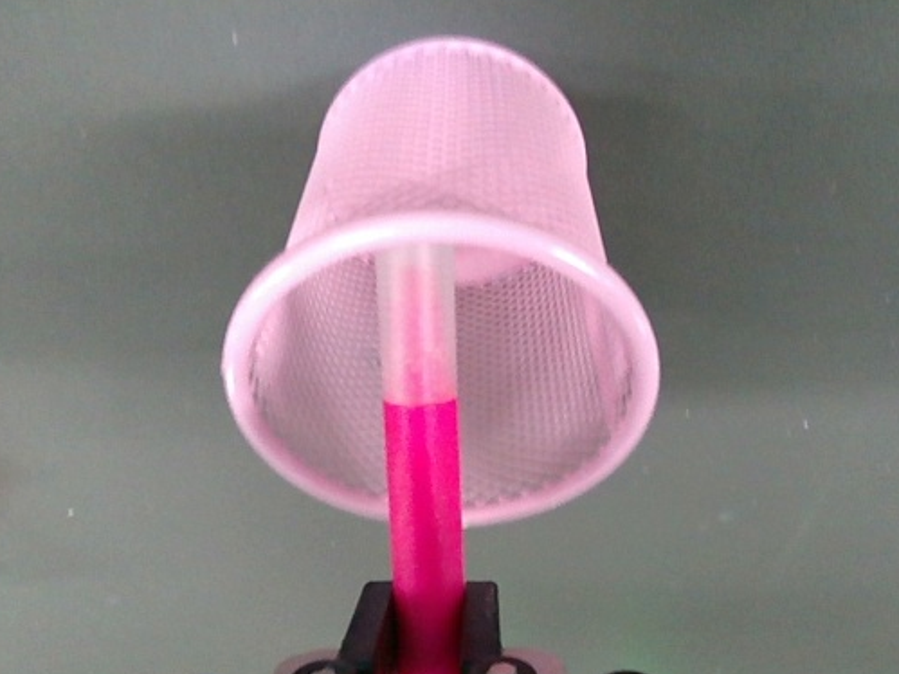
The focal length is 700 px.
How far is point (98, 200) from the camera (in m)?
0.220
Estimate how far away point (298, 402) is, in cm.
16.9
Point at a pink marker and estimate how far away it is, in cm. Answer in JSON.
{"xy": [417, 273], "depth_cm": 13.2}
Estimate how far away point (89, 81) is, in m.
0.194
